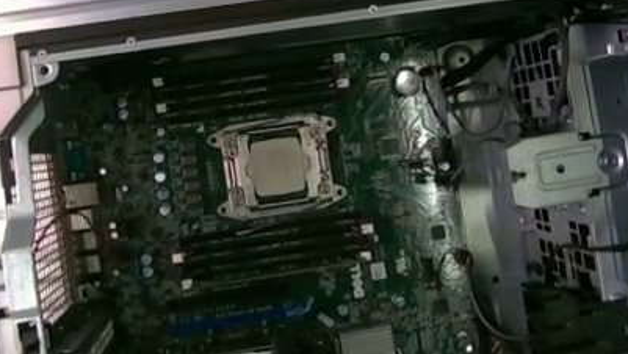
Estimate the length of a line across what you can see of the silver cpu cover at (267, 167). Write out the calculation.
Real size ≈ 8.3 cm
Edges: (225, 173), (329, 159)
Size in the image = √((329 - 225)² + (173 - 159)²) = 105 px
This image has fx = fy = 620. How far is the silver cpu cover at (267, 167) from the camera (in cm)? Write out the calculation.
Depth = focal length × real size / size in the image = 620 × 8.3 / 105 = 49.0 cm
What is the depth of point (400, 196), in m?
0.499
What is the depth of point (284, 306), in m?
0.488
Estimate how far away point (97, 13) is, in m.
0.521
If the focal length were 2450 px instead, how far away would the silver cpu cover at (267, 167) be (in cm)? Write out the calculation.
Depth = focal length × real size / size in the image = 2450 × 8.3 / 105 = 193.7 cm
